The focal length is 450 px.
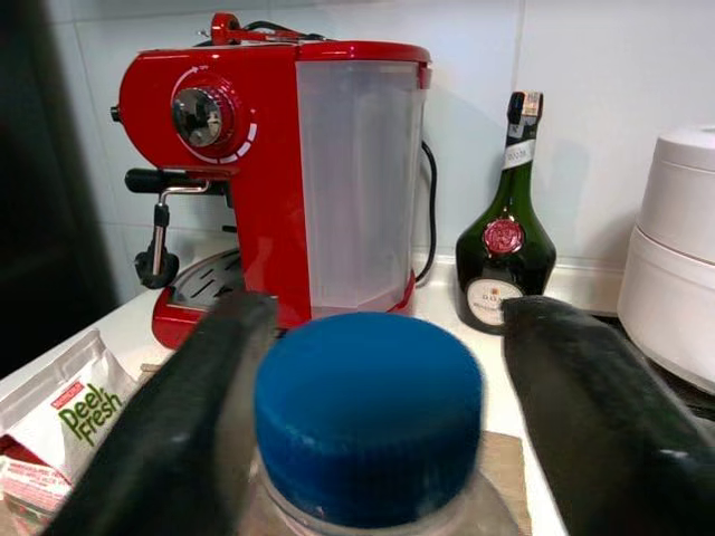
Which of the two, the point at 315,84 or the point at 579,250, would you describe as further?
the point at 579,250

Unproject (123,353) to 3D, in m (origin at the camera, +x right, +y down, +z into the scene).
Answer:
(-0.233, 0.091, 0.449)

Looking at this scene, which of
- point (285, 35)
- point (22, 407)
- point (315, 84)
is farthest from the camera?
point (285, 35)

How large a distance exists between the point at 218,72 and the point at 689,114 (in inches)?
18.09

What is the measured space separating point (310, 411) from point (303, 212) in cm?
31.4

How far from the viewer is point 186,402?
0.060 metres

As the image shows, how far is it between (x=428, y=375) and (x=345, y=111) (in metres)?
0.297

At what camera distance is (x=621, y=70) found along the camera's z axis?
46.3 centimetres

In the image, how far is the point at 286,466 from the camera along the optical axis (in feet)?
0.205

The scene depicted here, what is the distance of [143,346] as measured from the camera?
0.461 m

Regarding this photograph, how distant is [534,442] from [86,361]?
25.2 centimetres

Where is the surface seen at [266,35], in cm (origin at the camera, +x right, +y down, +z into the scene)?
(-8.3, -20.8, 41.2)

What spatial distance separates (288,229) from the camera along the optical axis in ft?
1.240

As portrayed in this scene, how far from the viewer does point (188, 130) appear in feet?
1.147

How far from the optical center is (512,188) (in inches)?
17.32

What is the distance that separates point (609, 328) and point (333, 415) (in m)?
0.050

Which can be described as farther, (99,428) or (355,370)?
(99,428)

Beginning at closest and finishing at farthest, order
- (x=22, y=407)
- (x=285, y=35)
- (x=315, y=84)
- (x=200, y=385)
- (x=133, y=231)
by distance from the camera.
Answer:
(x=200, y=385)
(x=22, y=407)
(x=315, y=84)
(x=285, y=35)
(x=133, y=231)

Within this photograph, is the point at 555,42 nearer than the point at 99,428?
No

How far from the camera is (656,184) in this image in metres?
0.330

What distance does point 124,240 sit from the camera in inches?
28.59

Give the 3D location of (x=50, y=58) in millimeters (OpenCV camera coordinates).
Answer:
(-412, -274, 607)

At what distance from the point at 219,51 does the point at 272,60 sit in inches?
1.67
